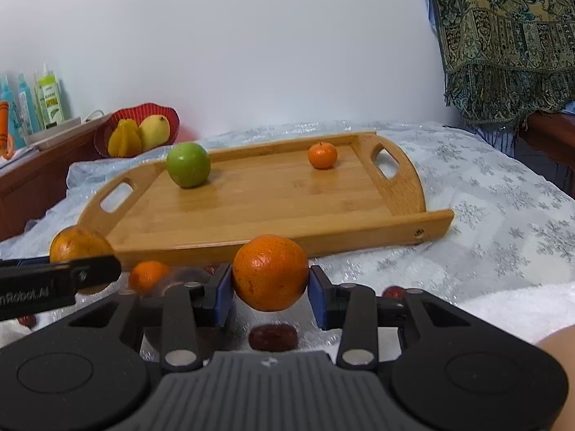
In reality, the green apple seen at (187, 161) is 6 centimeters wide.
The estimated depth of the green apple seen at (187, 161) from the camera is 37 centimeters.
